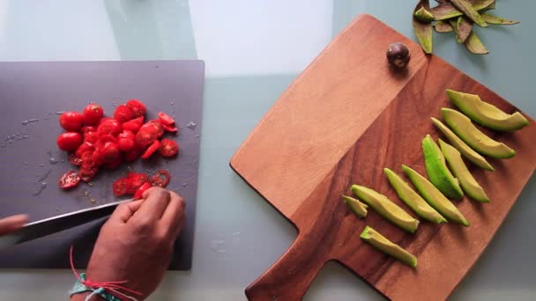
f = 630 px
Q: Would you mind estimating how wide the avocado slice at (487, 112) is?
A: 2.8cm.
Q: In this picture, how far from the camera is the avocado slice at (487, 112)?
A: 75.8cm.
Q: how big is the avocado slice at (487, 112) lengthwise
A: 10.2cm.
